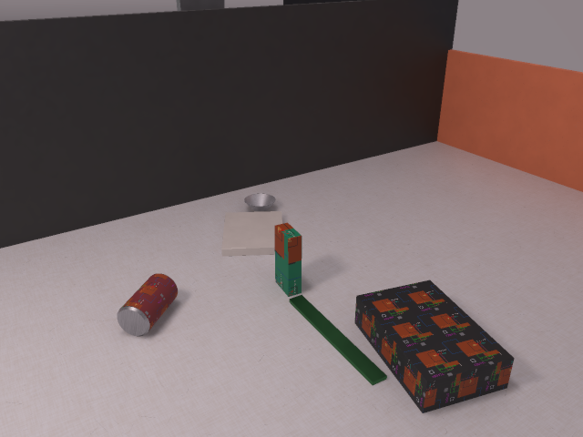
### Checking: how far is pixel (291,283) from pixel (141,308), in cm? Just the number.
30

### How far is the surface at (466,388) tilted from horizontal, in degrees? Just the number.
90

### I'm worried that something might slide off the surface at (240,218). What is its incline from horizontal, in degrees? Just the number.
0

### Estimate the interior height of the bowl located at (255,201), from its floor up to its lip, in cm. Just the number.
3

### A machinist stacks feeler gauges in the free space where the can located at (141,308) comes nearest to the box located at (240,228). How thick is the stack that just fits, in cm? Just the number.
19

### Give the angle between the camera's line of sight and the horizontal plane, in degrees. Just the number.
26

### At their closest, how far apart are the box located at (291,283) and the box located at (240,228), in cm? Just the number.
10

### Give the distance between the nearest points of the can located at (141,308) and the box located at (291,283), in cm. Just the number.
21

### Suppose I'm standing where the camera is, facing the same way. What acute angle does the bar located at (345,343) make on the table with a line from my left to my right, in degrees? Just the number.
60

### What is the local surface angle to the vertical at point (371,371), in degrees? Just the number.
89

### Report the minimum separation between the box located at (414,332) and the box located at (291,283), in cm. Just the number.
14

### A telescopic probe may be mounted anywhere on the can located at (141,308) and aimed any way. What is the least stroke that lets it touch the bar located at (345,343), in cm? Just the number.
22

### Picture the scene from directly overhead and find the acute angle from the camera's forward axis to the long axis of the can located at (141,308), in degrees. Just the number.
15

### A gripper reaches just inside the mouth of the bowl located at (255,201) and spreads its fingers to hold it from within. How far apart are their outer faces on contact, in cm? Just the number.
8

